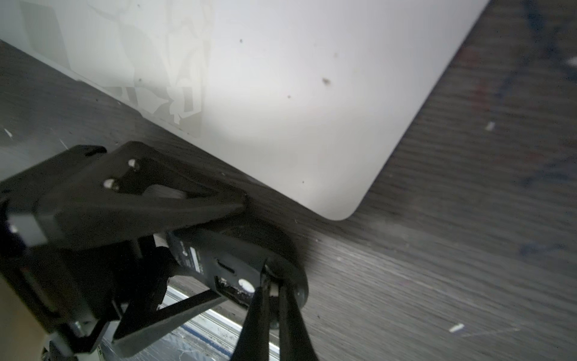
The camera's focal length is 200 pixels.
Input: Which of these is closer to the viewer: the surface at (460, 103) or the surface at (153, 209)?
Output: The surface at (460, 103)
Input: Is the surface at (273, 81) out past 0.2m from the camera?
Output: No
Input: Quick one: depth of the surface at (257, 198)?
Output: 0.120m
